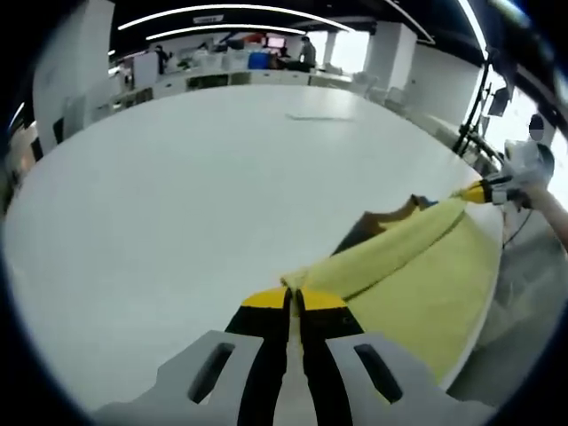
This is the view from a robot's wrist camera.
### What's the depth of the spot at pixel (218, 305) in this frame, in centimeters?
12.9 cm

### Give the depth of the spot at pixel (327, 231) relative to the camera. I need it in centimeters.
19.9 cm

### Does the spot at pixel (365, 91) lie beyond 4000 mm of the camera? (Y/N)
N

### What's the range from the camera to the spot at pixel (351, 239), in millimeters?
192 mm

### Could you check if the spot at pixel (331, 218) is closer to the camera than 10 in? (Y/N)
Y

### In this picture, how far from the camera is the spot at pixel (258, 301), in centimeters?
9.1 cm

